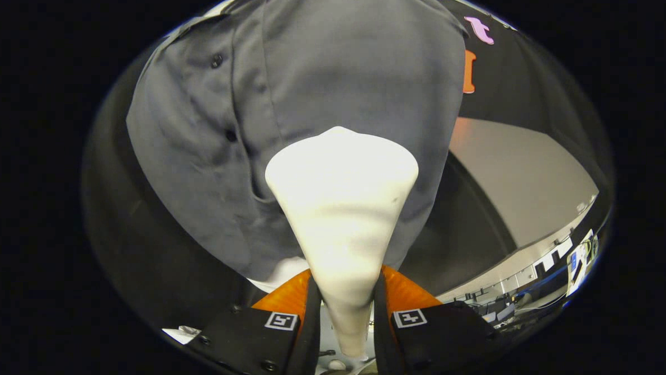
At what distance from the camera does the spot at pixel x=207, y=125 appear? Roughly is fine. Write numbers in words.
Sixteen centimetres
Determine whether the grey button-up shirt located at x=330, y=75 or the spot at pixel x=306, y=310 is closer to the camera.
The spot at pixel x=306, y=310
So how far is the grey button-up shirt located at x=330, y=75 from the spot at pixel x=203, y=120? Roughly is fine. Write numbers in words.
Fifteen centimetres
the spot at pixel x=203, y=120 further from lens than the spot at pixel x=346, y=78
Yes
